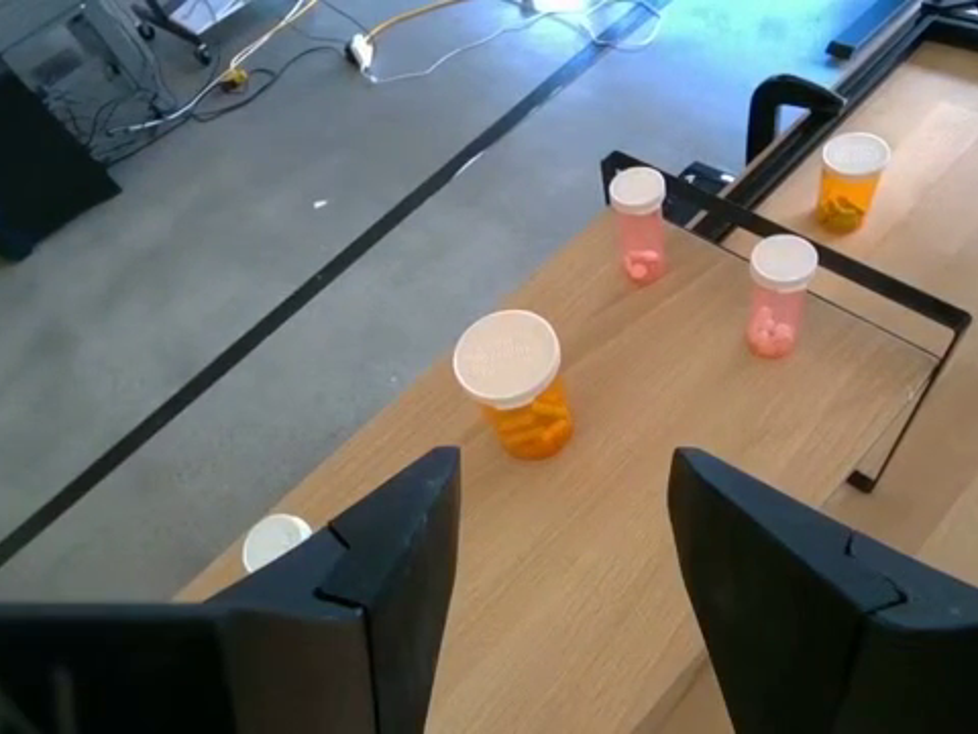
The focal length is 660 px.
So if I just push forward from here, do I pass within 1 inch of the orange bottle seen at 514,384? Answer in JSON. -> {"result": false}
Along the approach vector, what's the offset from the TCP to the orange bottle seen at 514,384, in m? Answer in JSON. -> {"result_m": 0.159}
